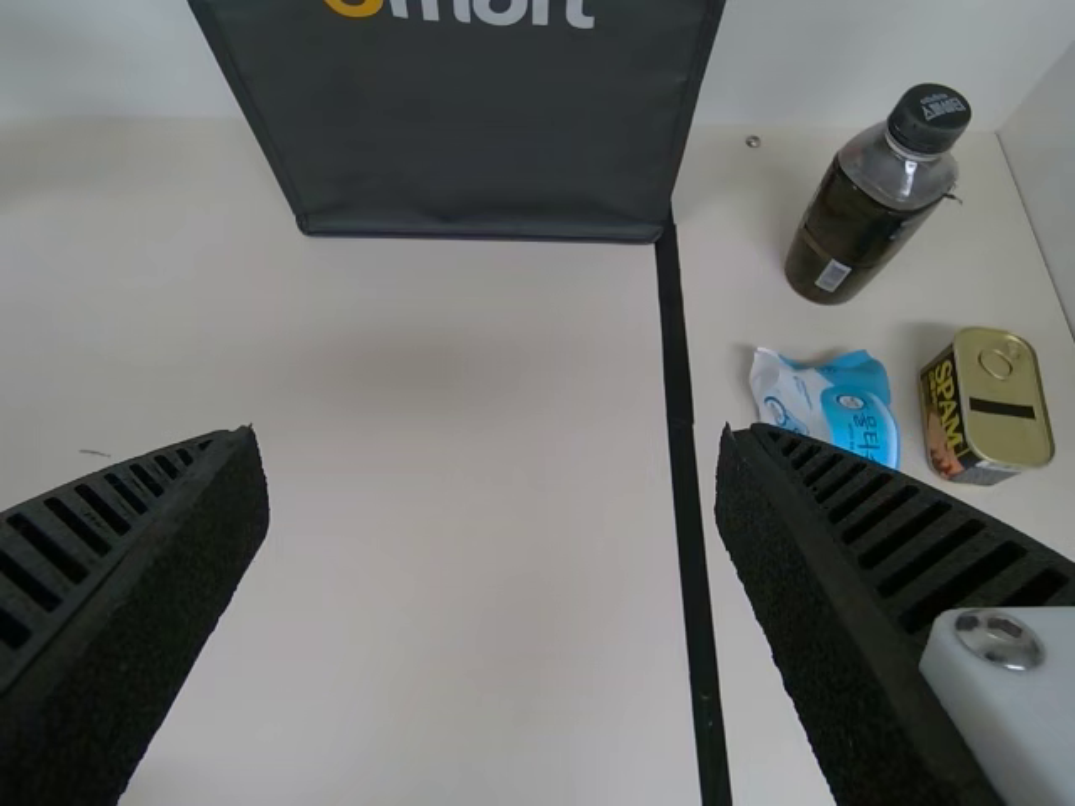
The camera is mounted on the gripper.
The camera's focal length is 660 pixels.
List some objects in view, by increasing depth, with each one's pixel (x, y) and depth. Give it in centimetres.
dark plastic bottle: [887, 180], 40.2 cm
blue white plastic packet: [844, 402], 41.3 cm
spam can: [986, 420], 42.3 cm
black fabric bin: [556, 120], 43.2 cm

